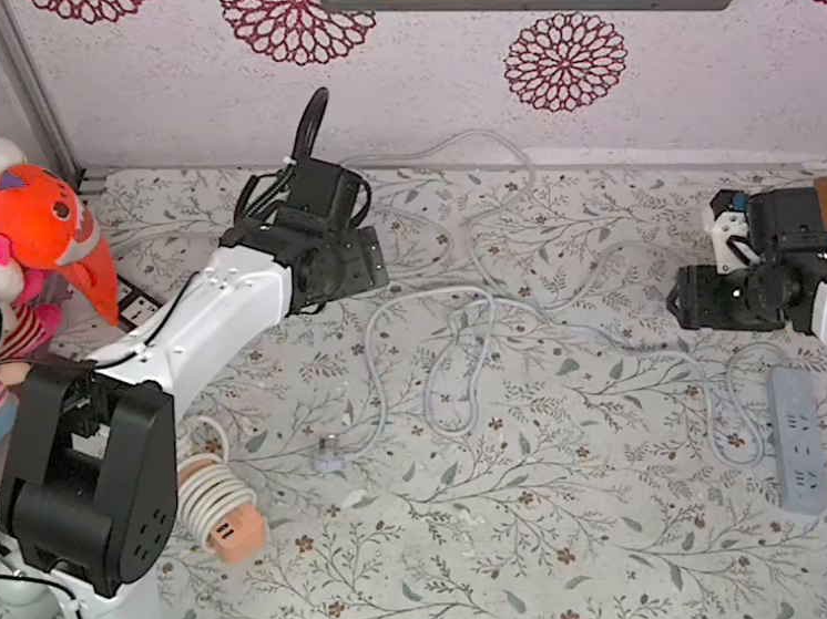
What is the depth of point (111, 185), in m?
1.228
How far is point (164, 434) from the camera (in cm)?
50.3
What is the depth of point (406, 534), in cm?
89.4
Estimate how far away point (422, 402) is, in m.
0.986
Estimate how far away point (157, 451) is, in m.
0.494
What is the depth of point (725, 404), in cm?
99.1
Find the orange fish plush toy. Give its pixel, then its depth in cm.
(41, 222), 90.6 cm
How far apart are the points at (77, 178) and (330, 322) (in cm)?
49.8
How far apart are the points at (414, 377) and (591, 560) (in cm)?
29.5
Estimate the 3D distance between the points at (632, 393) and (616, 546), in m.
0.195
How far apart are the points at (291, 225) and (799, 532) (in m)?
0.639
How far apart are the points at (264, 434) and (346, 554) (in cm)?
17.4
